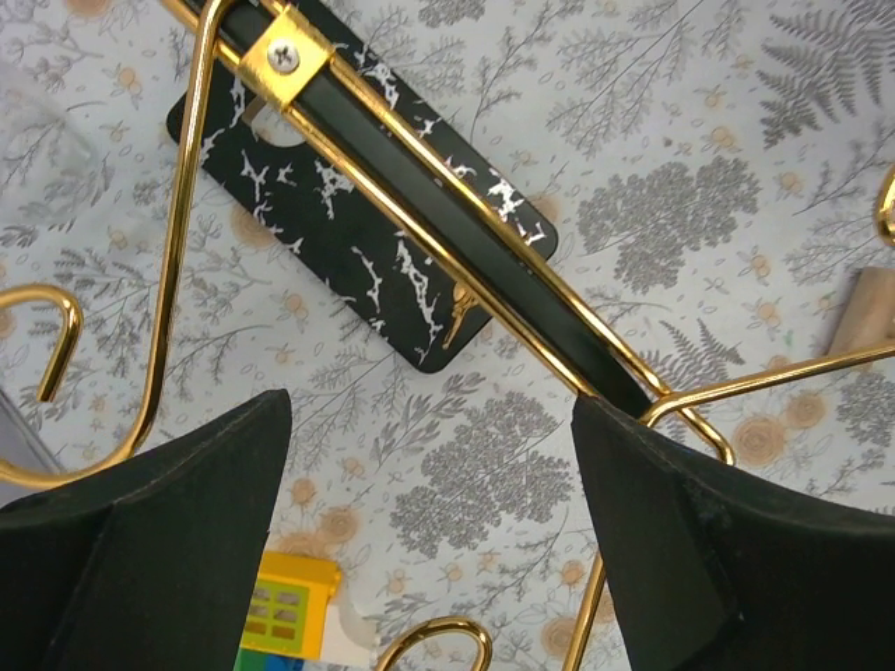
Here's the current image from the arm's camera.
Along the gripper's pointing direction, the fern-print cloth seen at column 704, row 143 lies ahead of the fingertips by 27.6 cm.
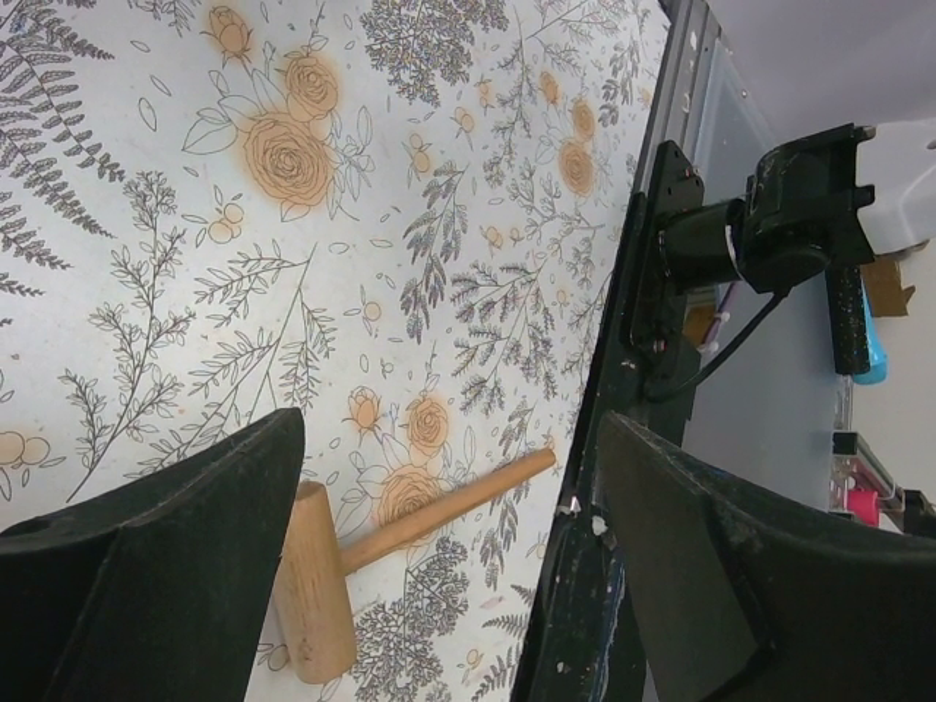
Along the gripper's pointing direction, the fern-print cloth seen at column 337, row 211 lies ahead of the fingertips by 14.2 cm.
